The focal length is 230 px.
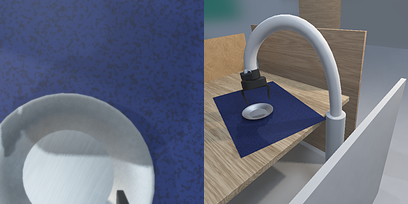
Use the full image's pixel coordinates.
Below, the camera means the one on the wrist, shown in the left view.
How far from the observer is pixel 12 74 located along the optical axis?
0.208m

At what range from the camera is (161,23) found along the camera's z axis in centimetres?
21.4

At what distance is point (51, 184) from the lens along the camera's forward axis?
20.4cm

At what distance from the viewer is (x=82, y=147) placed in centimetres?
20.5

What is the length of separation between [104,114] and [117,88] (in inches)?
1.21

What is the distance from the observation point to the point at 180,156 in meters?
0.213

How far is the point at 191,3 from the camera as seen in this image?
215 millimetres

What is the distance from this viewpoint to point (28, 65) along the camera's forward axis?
8.21 inches

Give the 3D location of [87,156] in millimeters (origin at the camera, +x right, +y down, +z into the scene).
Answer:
(-13, 49, 206)

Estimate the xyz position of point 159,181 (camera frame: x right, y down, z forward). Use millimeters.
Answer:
(53, 73, 212)

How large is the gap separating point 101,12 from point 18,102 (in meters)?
0.114

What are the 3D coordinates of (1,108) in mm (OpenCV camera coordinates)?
(-94, 6, 207)

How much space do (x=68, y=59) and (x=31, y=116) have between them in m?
0.063

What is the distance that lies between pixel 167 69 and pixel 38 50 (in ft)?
0.396

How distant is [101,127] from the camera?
7.87 inches

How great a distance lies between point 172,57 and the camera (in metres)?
0.214
